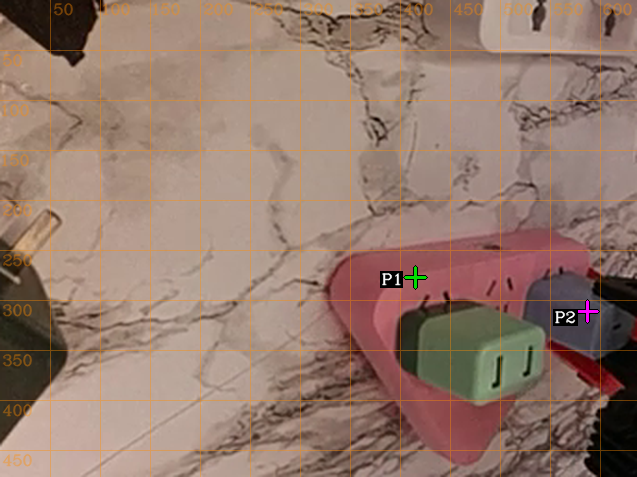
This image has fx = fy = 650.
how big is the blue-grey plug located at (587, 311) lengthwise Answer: 0.051 meters.
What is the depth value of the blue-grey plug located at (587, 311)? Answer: Looks like 0.292 meters.
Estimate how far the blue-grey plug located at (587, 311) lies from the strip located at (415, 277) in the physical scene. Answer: Around 0.088 meters, point to point.
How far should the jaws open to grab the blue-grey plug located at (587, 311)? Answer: Just about 0.030 meters.
